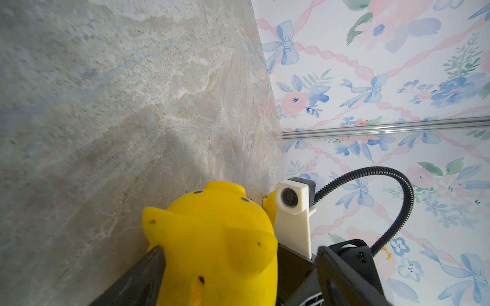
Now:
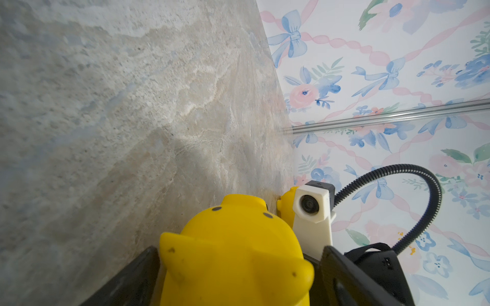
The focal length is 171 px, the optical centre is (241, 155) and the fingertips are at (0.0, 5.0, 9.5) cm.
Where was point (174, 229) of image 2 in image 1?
[159, 200]
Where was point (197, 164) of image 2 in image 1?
[185, 146]
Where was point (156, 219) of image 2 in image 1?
[143, 186]
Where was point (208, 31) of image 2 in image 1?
[204, 27]
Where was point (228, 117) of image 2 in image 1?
[218, 109]
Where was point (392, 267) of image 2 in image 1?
[365, 260]
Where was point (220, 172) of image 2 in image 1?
[207, 158]
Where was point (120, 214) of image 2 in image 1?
[110, 173]
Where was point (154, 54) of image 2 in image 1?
[152, 39]
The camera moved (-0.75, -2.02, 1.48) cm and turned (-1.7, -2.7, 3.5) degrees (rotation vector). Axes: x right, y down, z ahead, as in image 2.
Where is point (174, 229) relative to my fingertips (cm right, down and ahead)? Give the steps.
Match in image 1: (159, 200)
Lens distortion: small
Corrected for the turn = (159, 200) rotated by (1.7, 2.7, -3.5) degrees = (172, 198)
Shift in y = 198 - 229 = -31 px
Pixels from centre = 198 - 155 = 43 px
Depth = (focal length * move down - pixels from centre * move ahead) / shift = (171 * (-2.02) - 43 * 1.48) / (-31) = (-345.42 - 63.64) / (-31) = -409.06 / (-31) = 13.2 cm
Right of the camera ~ -5.2 cm
Down from the camera ~ 5.3 cm
Offset = (right, down, depth) - fingertips = (-5.2, 5.3, 13.2) - (0.0, 5.0, 9.5) = (-5.2, 0.3, 3.7) cm
Between the fingers? no
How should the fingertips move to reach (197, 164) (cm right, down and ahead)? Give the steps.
Match in image 1: (185, 146)
Lens distortion: small
Corrected for the turn = (185, 146) rotated by (1.7, 2.7, -3.5) degrees = (193, 144)
Shift in y = 144 - 164 = -20 px
Pixels from centre = 144 - 155 = -11 px
Depth = (focal length * move down - pixels from centre * move ahead) / shift = (171 * (-2.02) - (-11) * 1.48) / (-20) = (-345.42 - (-16.28)) / (-20) = -329.14 / (-20) = 16.5 cm
Right of the camera = (x - centre x) * depth / focal length = (197 - 241) * 16.5 / 171 = -4.2 cm
Down from the camera = (y - centre y) * depth / focal length = (164 - 155) * 16.5 / 171 = 0.9 cm
Offset = (right, down, depth) - fingertips = (-4.2, 0.9, 16.5) - (0.0, 5.0, 9.5) = (-4.2, -4.1, 7.0) cm
Between the fingers? no
